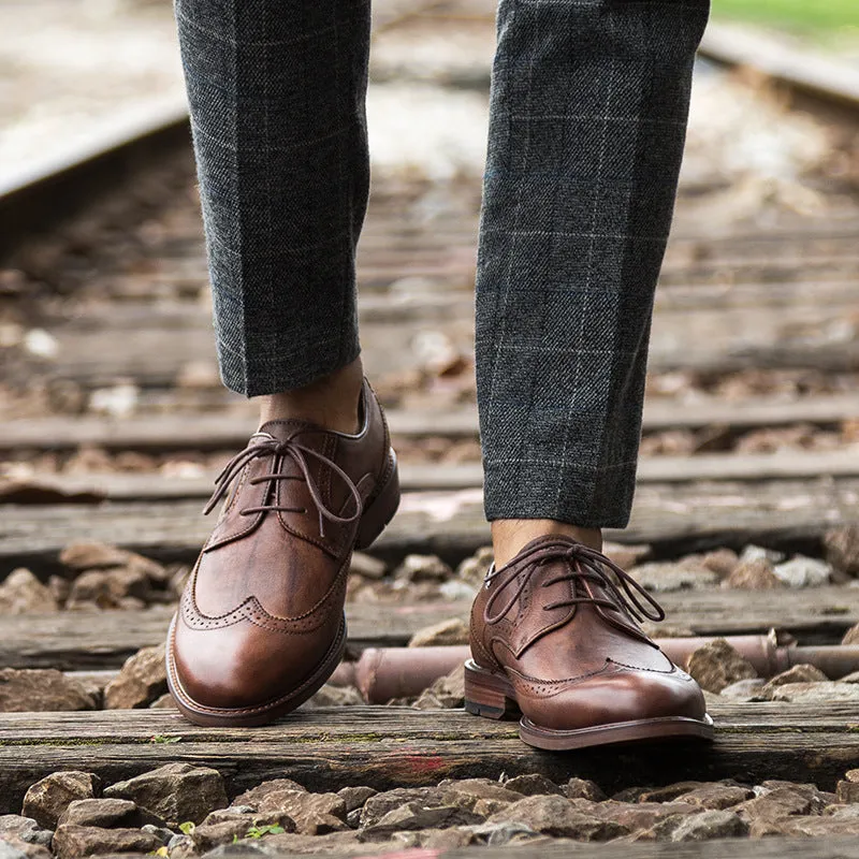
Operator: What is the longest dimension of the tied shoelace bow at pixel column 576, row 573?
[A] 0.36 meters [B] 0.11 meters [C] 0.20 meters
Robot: B
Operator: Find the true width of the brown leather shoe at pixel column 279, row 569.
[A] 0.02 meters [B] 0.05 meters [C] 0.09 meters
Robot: C
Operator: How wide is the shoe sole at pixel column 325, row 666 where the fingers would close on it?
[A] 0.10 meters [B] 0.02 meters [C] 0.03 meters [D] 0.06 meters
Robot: A
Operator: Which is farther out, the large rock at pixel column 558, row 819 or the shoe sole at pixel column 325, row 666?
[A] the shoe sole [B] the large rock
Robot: A
